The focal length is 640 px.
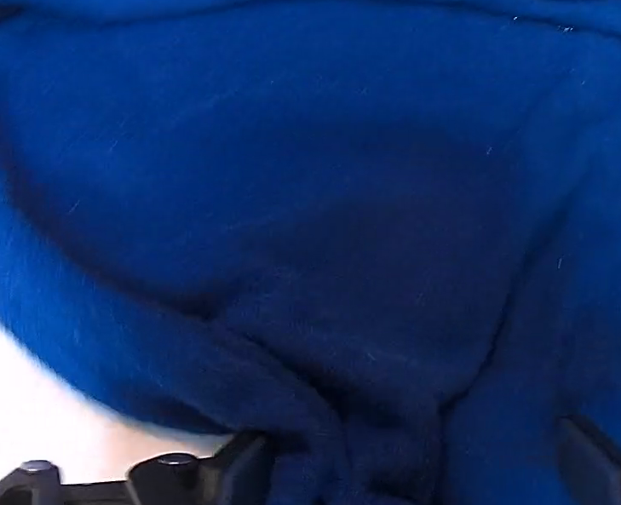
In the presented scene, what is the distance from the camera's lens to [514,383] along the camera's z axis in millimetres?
172

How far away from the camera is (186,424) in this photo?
15.1 centimetres

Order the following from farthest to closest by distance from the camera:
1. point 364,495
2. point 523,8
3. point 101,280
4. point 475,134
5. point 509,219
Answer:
point 523,8 → point 475,134 → point 509,219 → point 101,280 → point 364,495

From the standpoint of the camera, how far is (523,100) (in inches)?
10.10

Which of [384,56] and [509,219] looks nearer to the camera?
[509,219]

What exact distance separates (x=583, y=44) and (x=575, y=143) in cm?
9.4

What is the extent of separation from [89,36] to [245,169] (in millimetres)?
93

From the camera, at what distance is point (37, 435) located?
142mm

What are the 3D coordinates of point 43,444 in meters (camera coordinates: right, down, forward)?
(-0.066, 0.045, 0.141)

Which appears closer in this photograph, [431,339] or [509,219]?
[431,339]

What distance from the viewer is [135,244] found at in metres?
0.178

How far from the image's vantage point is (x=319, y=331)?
16.8cm

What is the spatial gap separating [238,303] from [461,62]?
159mm

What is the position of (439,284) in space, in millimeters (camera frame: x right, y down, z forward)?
(38, 10, 187)

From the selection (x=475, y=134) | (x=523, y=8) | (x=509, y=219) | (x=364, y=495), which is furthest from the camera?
(x=523, y=8)

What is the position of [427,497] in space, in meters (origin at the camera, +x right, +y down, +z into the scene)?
(0.027, 0.061, 0.148)

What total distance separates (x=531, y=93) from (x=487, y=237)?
0.095 m

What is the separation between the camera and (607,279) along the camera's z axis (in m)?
0.201

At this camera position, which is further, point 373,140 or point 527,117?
point 527,117

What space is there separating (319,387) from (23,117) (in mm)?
135

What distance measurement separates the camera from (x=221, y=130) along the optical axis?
0.211 meters

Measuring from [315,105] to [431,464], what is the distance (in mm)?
134

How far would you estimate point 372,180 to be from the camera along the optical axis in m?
0.209
